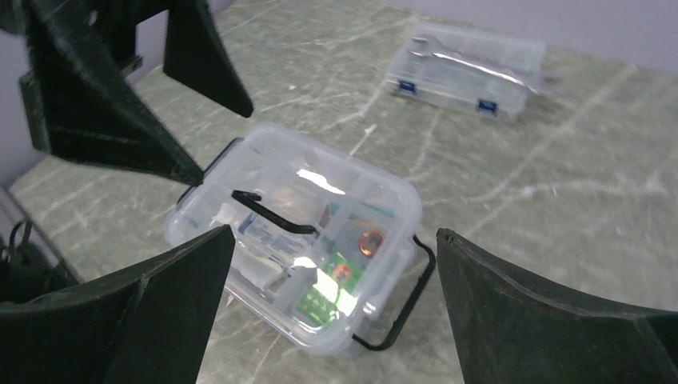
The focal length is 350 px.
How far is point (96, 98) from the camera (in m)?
0.182
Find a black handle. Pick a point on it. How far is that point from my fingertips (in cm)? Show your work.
Where the fingertips would meet: pixel (331, 234), depth ≈ 14.9 cm
Black handle: pixel (248, 199), depth ≈ 30.6 cm
Ahead = object depth - fingertip depth = 30.6 - 14.9 = 15.7 cm
Right of the fingertips ≈ -8.0 cm
Down from the fingertips ≈ -1.1 cm
Distance = √(ahead² + right² + down²) = √(15.7² + (-8.0)² + (-1.1)²) = 17.7 cm
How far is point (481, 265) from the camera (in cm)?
9.9
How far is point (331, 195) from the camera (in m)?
0.328
